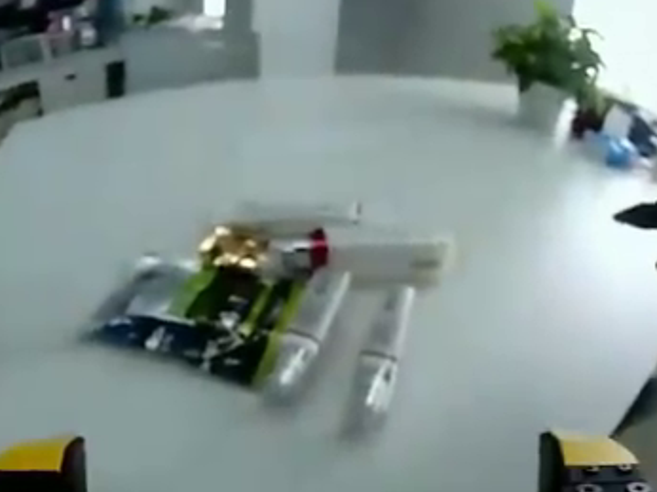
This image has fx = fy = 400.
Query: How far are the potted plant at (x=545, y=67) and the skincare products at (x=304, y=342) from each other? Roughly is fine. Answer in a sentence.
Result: In the real scene, the potted plant at (x=545, y=67) and the skincare products at (x=304, y=342) are separated by 101 centimetres, point to point.
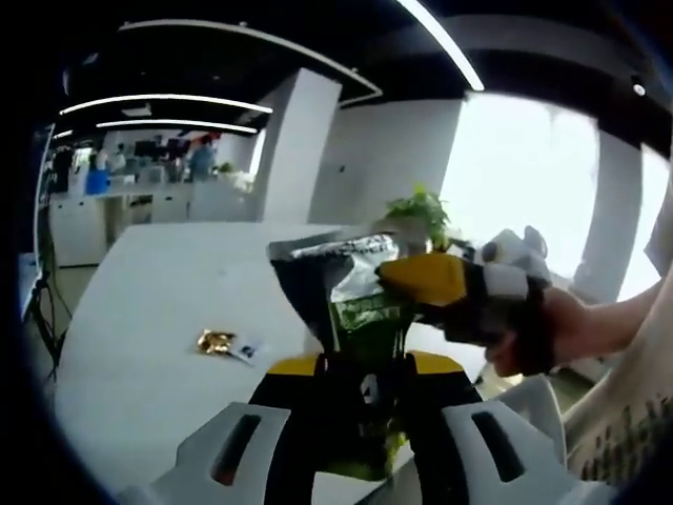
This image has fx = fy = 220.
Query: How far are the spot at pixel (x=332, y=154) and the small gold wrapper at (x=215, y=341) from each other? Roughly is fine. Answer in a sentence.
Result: In the real scene, the spot at pixel (x=332, y=154) and the small gold wrapper at (x=215, y=341) are separated by 348 centimetres, point to point.
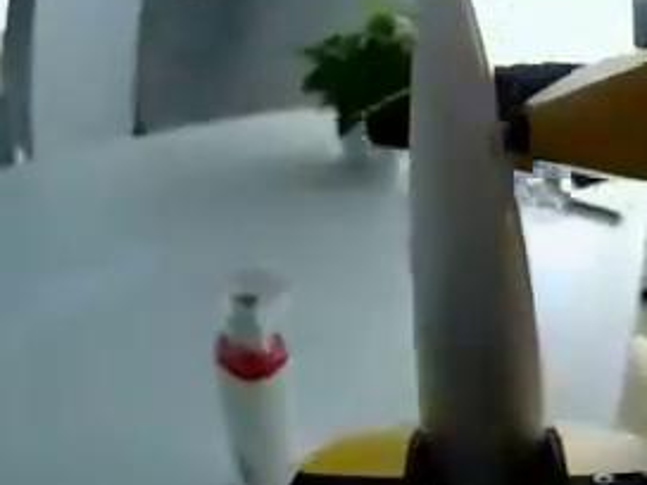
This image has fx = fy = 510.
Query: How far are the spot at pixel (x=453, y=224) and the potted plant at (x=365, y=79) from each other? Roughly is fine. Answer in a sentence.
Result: In the real scene, the spot at pixel (x=453, y=224) and the potted plant at (x=365, y=79) are separated by 94 centimetres, point to point.
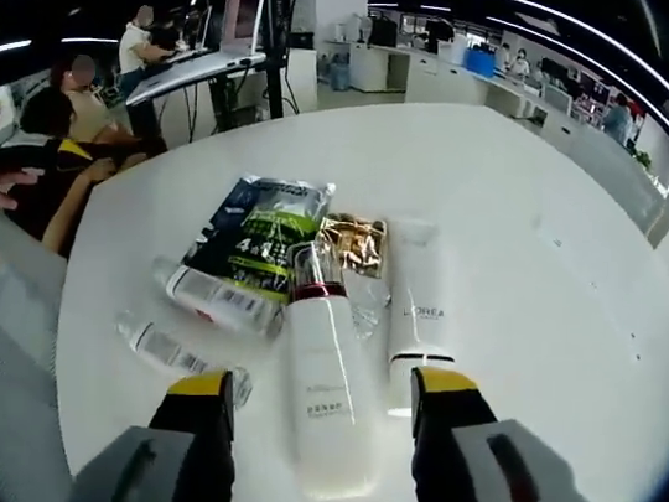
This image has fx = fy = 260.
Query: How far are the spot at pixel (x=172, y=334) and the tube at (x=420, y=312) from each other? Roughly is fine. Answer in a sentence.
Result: In the real scene, the spot at pixel (x=172, y=334) and the tube at (x=420, y=312) are separated by 19 centimetres, point to point.
